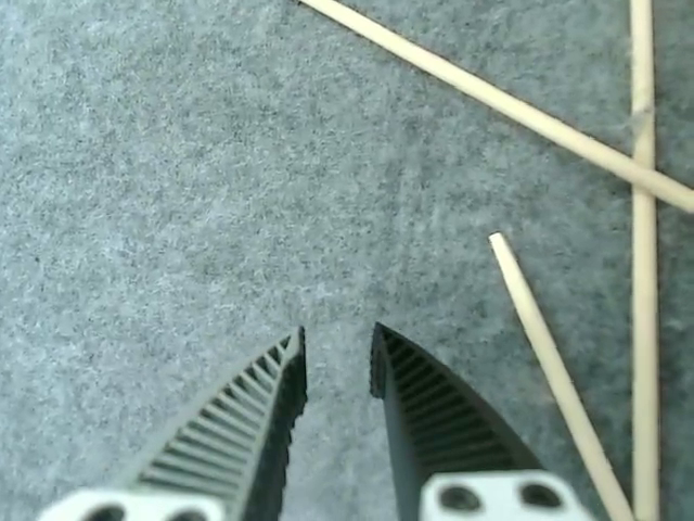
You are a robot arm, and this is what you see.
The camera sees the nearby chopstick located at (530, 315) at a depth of 14.7 cm.
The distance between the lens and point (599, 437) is 14.0 cm.
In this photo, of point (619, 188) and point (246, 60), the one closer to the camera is point (619, 188).
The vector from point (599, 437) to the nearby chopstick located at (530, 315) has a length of 3.8 cm.
